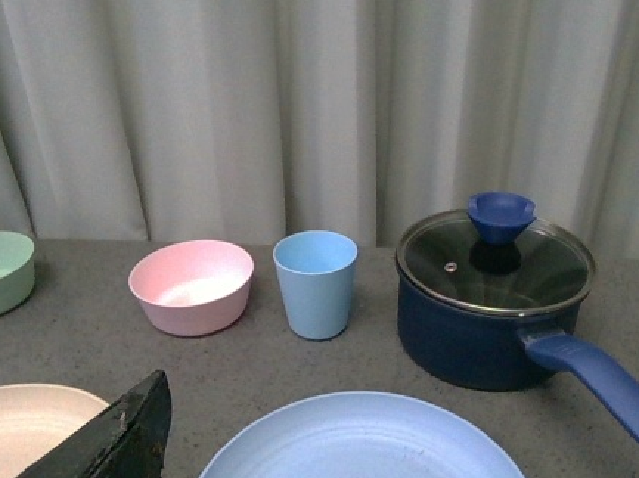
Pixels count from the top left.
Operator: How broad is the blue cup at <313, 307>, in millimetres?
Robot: Looks like 65 millimetres.
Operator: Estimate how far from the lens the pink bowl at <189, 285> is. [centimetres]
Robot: Somewhere near 62.4 centimetres.
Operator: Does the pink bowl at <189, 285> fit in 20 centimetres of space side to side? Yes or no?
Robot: yes
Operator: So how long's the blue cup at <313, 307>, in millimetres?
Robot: Best guess, 106 millimetres.
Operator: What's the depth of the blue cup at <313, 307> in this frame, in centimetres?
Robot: 53.5 centimetres.
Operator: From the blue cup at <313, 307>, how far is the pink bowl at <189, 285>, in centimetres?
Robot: Roughly 16.5 centimetres.
